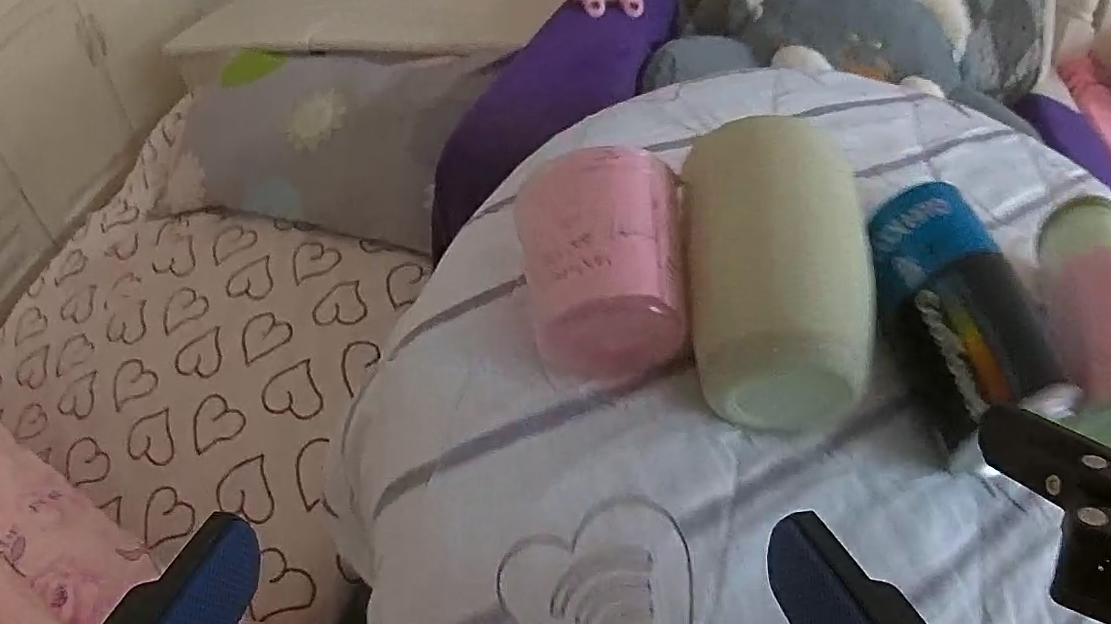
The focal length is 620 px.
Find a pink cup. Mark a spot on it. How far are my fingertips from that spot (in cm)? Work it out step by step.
Where the fingertips would meet: pixel (508, 501), depth ≈ 13.1 cm
Pink cup: pixel (598, 216), depth ≈ 21.3 cm
Forward = object depth - fingertip depth = 21.3 - 13.1 = 8.2 cm
Right of the fingertips ≈ 3.1 cm
Down from the fingertips ≈ -7.9 cm
Distance = sqrt(forward^2 + right^2 + down^2) = sqrt(8.2^2 + 3.1^2 + (-7.9)^2) = 11.8 cm
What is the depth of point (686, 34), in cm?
86.7
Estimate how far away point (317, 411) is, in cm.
75.4
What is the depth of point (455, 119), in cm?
84.9
